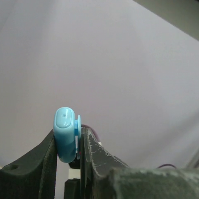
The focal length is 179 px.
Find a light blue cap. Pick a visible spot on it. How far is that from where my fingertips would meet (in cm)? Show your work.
Where the fingertips would meet: pixel (72, 130), depth ~ 14.8 cm
Light blue cap: pixel (65, 134), depth ~ 11.4 cm
Forward = object depth - fingertip depth = 11.4 - 14.8 = -3.4 cm
Right of the fingertips ~ -0.3 cm
Down from the fingertips ~ -0.3 cm
Straight-line distance = sqrt(forward**2 + right**2 + down**2) = sqrt((-3.4)**2 + (-0.3)**2 + (-0.3)**2) = 3.4 cm
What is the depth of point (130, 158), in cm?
79.2
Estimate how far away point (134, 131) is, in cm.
78.2
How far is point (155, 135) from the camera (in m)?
0.775
